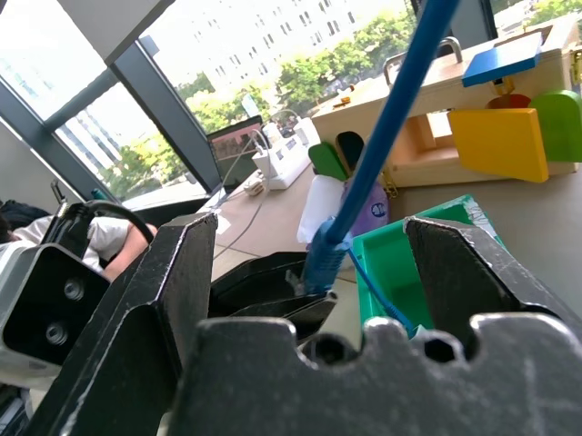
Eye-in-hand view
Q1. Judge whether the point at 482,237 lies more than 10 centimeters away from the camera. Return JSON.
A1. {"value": false}

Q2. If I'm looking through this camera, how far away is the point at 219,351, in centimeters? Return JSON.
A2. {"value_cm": 5.1}

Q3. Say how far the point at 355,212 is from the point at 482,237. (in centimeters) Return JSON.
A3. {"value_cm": 2.7}

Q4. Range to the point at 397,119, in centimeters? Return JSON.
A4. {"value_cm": 7.1}

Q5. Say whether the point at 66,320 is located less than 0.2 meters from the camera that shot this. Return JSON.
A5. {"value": true}

